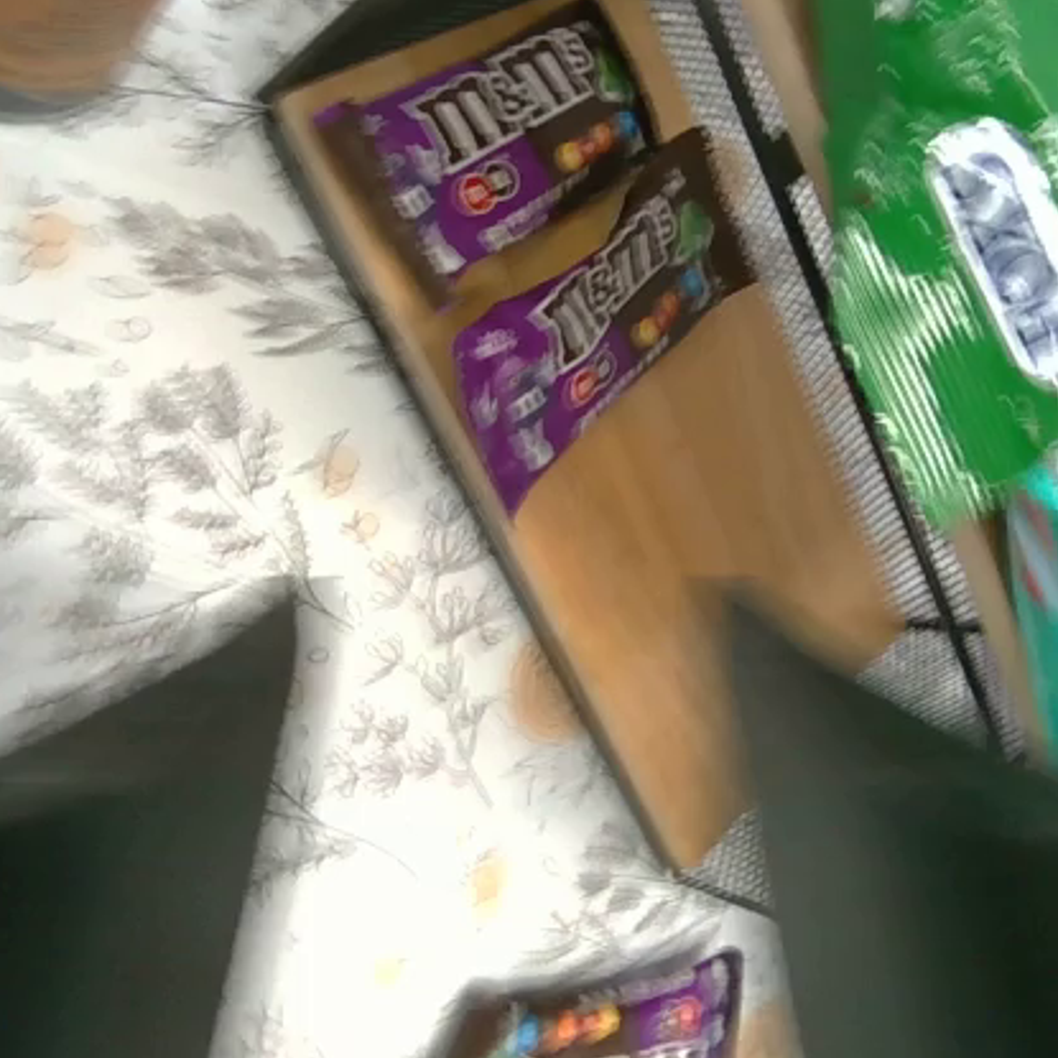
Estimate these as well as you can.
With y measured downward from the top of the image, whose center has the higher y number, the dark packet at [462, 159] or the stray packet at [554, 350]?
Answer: the stray packet
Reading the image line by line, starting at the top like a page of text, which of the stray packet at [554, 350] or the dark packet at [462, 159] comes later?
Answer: the stray packet
